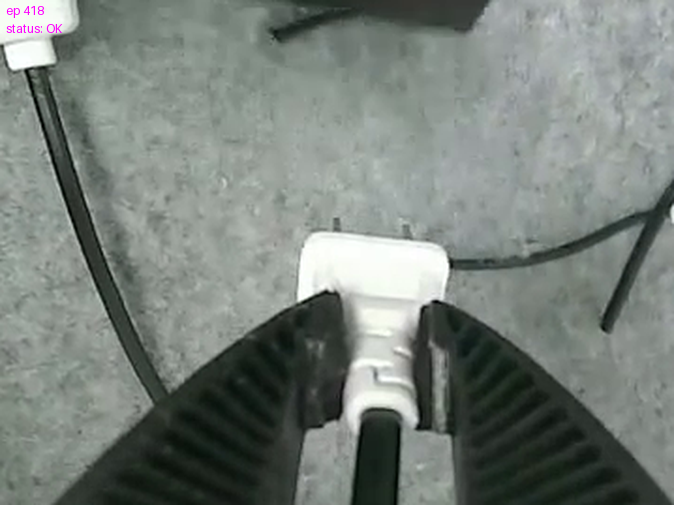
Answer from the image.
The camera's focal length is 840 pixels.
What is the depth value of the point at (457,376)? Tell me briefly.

It's 11.6cm away.

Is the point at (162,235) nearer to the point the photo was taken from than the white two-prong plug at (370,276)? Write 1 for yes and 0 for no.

0

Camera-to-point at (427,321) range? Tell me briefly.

It's roughly 13.0cm from the lens.

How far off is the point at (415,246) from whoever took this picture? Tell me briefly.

Roughly 15.0cm from the viewpoint.

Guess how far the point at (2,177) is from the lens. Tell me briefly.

The point at (2,177) sits about 25.8cm away.

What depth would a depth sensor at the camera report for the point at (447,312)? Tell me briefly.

Somewhere near 13.1cm.

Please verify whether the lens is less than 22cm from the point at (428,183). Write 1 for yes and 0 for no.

0

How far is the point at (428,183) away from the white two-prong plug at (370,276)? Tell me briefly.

The distance is about 13.5cm.

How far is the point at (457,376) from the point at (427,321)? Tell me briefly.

About 1.5cm apart.

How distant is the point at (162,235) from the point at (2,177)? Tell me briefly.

The distance is about 4.7cm.

